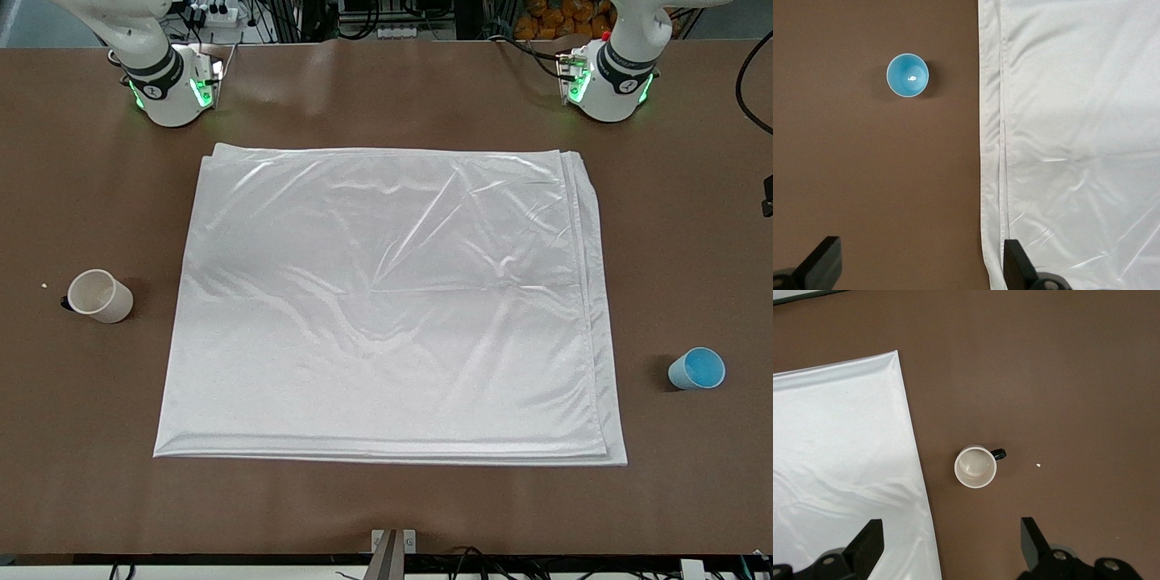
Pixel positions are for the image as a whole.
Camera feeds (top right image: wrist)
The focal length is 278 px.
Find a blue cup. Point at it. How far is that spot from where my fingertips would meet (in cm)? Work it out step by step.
Where the fingertips would meet: pixel (923, 251), depth ≈ 16.4 cm
Blue cup: pixel (907, 74), depth ≈ 57.0 cm
Forward = object depth − fingertip depth = 57.0 − 16.4 = 40.6 cm
Right of the fingertips ≈ -5.7 cm
Down from the fingertips ≈ -21.2 cm
Distance = √(forward² + right² + down²) = √(40.6² + (-5.7)² + (-21.2)²) = 46.2 cm
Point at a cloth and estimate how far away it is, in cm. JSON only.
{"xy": [1081, 115], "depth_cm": 57.2}
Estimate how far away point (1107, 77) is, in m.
0.556
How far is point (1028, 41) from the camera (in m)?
0.550
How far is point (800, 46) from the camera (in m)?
0.574
